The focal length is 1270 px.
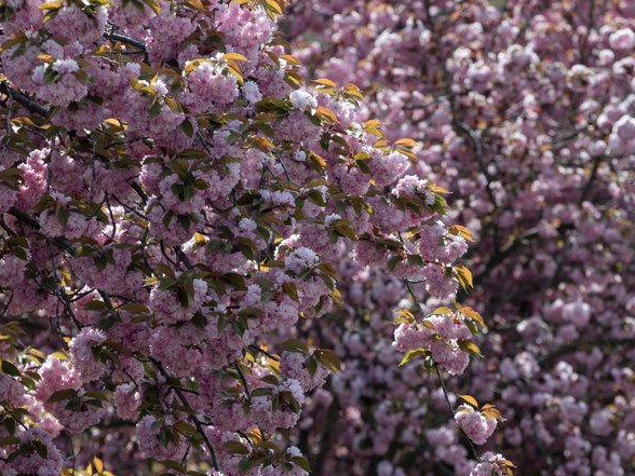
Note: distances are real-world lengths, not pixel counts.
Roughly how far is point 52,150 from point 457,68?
263 inches

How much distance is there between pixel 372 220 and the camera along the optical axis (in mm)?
5431

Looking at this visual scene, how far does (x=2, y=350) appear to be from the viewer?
5424 millimetres

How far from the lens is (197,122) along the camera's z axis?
491 centimetres

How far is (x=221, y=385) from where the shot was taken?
5091mm

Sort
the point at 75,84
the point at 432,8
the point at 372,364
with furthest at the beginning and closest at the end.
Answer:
the point at 432,8, the point at 372,364, the point at 75,84

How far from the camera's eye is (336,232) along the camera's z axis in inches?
199

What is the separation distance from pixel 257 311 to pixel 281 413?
501 mm

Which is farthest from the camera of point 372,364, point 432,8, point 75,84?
point 432,8

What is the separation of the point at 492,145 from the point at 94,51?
6.72 meters

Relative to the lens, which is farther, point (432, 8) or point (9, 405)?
point (432, 8)

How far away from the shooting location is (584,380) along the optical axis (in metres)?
10.5

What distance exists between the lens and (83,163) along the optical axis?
507 centimetres

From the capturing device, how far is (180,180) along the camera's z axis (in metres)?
4.75

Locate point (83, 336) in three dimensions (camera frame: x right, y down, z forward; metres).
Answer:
(-0.90, 0.38, 4.95)

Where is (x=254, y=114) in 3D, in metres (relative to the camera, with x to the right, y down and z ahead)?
(-0.25, -0.49, 5.13)

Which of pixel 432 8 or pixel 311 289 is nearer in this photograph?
pixel 311 289

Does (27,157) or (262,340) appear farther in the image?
(262,340)

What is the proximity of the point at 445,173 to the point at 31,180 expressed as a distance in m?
6.41

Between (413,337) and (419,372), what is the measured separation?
4441mm

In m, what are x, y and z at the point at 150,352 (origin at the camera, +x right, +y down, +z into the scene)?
(-0.64, 0.44, 4.92)

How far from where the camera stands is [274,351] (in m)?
9.28

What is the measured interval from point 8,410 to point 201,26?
1740 millimetres
